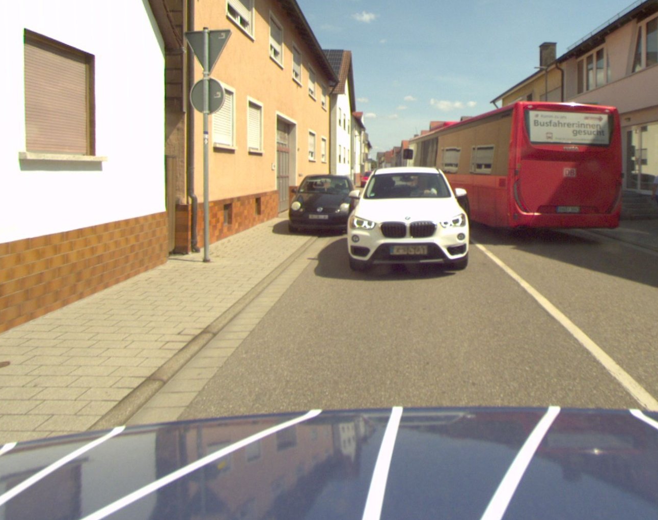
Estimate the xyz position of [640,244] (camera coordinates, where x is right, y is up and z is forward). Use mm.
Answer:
(7208, 303, 9897)

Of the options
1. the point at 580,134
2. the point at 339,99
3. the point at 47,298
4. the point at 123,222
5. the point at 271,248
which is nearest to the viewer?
the point at 47,298

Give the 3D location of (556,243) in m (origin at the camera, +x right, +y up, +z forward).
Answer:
(5.36, 0.36, 10.35)

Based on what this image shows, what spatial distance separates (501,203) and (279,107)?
338 inches

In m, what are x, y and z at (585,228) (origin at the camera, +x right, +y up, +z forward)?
(5.07, 0.57, 8.59)

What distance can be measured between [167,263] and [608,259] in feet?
26.7

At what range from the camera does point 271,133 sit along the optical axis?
46.2 ft

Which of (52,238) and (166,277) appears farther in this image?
(166,277)

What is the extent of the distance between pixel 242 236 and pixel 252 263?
312 centimetres

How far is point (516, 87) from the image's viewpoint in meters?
25.0

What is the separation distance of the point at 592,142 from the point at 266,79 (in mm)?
9073

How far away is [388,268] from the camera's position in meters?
6.87

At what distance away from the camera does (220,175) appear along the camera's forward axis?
1021 cm

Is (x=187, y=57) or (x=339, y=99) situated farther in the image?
(x=339, y=99)

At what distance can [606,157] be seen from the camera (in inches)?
330

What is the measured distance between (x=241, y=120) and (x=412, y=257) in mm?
6728

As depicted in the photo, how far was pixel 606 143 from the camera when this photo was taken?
328 inches

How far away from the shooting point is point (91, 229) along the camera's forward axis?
6010mm

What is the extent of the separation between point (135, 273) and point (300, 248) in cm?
380

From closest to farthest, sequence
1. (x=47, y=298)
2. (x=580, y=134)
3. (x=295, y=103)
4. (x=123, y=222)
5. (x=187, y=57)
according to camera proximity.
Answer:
(x=47, y=298)
(x=123, y=222)
(x=187, y=57)
(x=580, y=134)
(x=295, y=103)

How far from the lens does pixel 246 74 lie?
11404mm

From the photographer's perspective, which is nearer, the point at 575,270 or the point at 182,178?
the point at 575,270

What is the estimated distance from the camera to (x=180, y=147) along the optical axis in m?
8.36
